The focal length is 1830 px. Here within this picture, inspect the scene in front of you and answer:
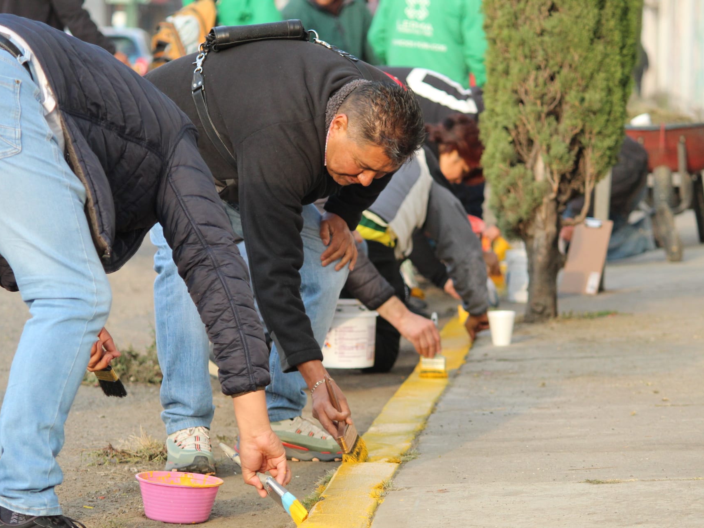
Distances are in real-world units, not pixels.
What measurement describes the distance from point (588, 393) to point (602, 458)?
1841 mm

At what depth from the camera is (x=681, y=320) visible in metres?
10.5

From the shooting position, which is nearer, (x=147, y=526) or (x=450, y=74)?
(x=147, y=526)

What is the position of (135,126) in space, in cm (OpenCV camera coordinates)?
(-50, -32, 426)

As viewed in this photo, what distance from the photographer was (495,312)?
9.65 metres

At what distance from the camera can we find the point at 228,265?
425cm

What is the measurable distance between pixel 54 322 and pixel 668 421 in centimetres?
313

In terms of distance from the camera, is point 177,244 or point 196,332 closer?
point 177,244

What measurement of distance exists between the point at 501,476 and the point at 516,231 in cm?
569

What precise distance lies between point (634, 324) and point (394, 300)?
304cm

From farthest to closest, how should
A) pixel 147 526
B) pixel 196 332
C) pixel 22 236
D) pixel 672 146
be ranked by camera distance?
pixel 672 146, pixel 196 332, pixel 147 526, pixel 22 236

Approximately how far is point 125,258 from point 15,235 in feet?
2.63

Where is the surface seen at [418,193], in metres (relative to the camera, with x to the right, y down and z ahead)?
(0.33, -0.35, 9.13)

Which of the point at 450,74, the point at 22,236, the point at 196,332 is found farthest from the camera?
the point at 450,74

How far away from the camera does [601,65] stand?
1016 cm

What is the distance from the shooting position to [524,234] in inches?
436

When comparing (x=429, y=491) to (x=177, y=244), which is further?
(x=429, y=491)

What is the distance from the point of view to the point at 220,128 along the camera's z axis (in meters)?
5.79

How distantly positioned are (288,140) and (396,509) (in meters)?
1.18

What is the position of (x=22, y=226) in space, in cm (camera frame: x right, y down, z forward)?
(-70, -8, 388)

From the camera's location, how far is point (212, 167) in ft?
19.8

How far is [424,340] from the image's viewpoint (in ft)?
25.6

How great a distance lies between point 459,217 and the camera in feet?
31.1
